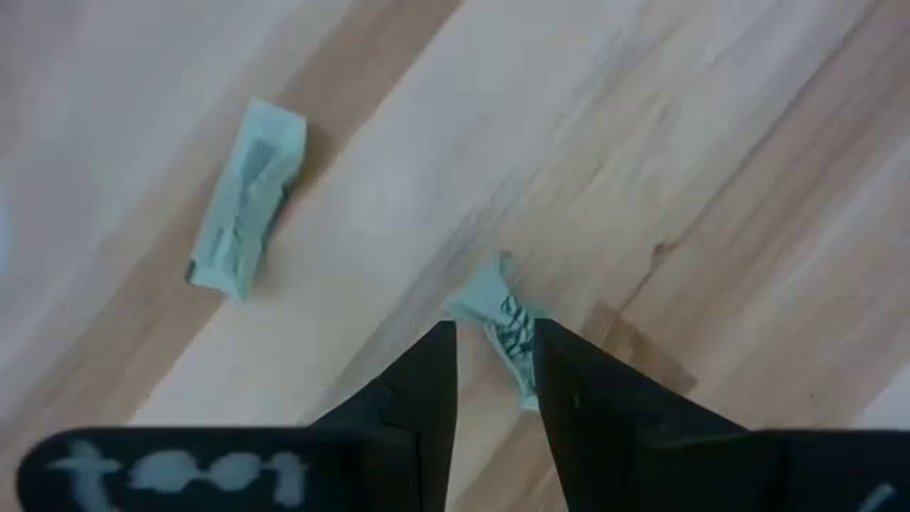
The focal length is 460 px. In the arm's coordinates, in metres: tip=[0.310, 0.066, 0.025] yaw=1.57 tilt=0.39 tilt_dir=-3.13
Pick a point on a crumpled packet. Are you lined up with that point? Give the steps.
Crumpled packet: at (496, 312)
Where the gripper would land: (492, 328)
Offset right in the image ≈ 0.001 m
Offset up in the image ≈ 0.005 m
Image right, in the arm's axes = (cos(yaw), sin(yaw)) = (cos(1.57), sin(1.57)) = (0.001, 1.000)
Image up, in the arm's axes = (-sin(yaw), cos(yaw)) = (-1.000, 0.001)
Move = offset right × image right + offset up × image up = 0.001 × (0.001, 1.000) + 0.005 × (-1.000, 0.001) = (-0.005, 0.001) m
Goal = tip + move = (0.310, 0.066) + (-0.005, 0.001) = (0.305, 0.067) m
Length of the move = √((-0.005)² + 0.001²) = 0.005 m
Lined up (within 0.02 m)? 0.005 < 0.02, so yes
